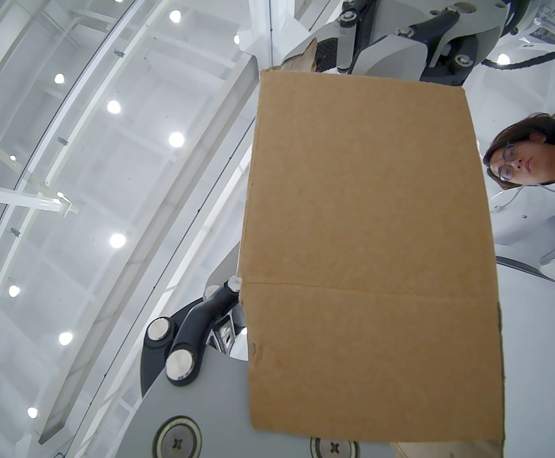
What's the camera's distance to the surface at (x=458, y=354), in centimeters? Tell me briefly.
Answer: The surface at (x=458, y=354) sits 5.1 cm from the camera.
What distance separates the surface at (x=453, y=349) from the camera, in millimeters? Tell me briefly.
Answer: The distance between the lens and the surface at (x=453, y=349) is 52 mm.
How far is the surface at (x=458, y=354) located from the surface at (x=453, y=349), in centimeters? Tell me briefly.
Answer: The estimated distance from the surface at (x=453, y=349) to the surface at (x=458, y=354) is 0.2 cm.
